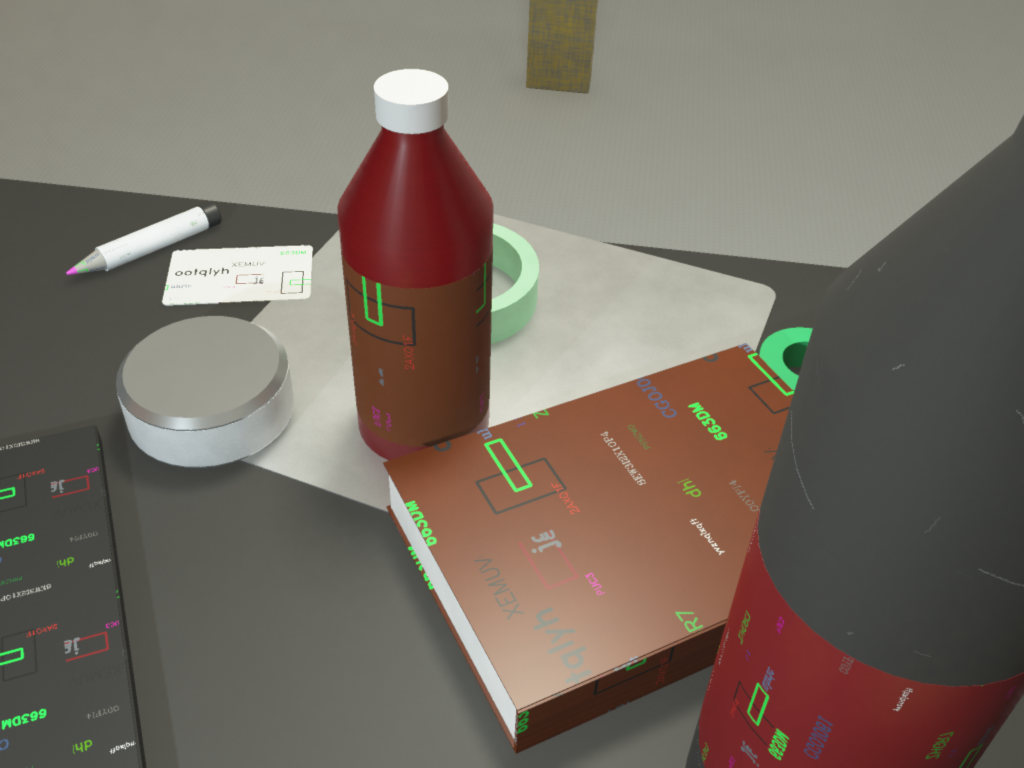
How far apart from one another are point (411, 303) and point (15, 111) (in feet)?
7.043

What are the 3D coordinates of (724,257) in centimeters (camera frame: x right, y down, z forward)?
(13.6, -8.1, 67.4)

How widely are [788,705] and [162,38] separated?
2.586 meters

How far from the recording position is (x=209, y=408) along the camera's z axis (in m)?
0.510

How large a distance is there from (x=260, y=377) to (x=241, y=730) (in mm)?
176

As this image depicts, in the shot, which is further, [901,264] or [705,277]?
[705,277]

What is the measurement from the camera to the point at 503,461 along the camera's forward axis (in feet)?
1.619

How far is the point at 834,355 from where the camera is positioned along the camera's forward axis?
0.247 meters

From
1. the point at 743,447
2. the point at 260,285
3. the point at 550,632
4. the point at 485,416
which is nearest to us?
the point at 550,632

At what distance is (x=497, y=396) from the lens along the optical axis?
57.2 cm

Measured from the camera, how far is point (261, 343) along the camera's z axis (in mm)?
545

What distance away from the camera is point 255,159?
2153 mm

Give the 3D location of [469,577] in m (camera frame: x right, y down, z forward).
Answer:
(-0.018, 0.082, 0.444)

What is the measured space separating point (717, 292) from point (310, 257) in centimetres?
25.3

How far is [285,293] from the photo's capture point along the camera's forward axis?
2.070 feet

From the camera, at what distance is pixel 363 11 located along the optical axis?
2.685 meters

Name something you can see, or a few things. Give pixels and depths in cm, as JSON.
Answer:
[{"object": "can", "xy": [206, 391], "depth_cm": 51.8}, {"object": "card", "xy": [239, 275], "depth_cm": 64.3}]

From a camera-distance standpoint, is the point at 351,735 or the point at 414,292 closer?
the point at 351,735
